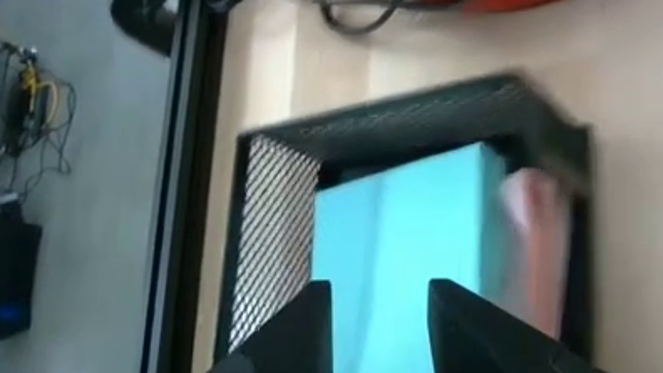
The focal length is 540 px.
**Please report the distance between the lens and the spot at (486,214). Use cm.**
15.1 cm from the camera.

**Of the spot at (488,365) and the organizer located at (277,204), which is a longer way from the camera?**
I'd go with the organizer located at (277,204).

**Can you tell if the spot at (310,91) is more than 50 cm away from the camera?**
no

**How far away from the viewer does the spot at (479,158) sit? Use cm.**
That's 15.6 cm.

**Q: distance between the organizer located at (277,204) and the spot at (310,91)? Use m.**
0.065 m

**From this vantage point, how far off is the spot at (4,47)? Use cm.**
270.2 cm from the camera.

